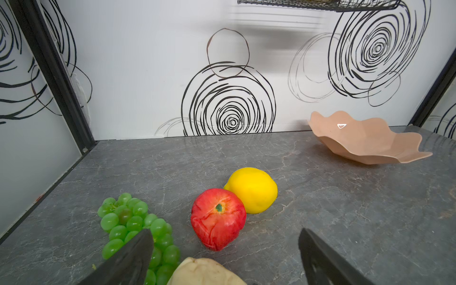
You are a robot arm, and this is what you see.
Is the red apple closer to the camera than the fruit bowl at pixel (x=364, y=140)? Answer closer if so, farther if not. closer
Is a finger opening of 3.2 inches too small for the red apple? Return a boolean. false
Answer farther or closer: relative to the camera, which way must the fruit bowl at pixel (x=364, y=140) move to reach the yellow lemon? closer
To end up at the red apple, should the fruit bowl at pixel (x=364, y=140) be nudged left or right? left
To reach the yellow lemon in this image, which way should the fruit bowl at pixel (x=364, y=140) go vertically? down
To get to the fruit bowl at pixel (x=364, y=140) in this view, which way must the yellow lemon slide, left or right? right
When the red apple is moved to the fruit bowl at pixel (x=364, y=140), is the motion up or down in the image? up
